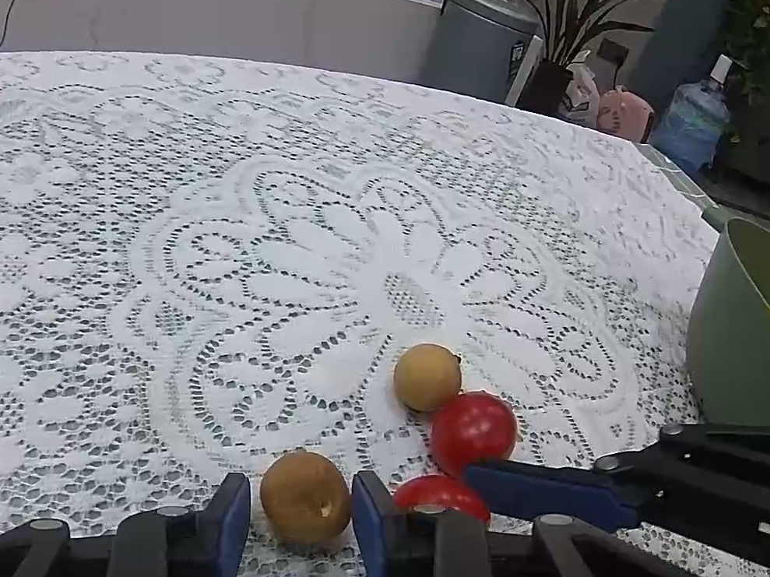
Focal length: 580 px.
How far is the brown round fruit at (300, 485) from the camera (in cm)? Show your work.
Real size ≈ 2.7 cm
Edge pixels: (290, 453), (320, 542)
Size in the image = √((320 - 290)² + (542 - 453)²) = 94 px
Distance = focal length × real size / size in the image = 580 × 2.7 / 94 = 16.7 cm
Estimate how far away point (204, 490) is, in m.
0.179
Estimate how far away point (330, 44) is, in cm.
142.9
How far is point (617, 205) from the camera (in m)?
0.434
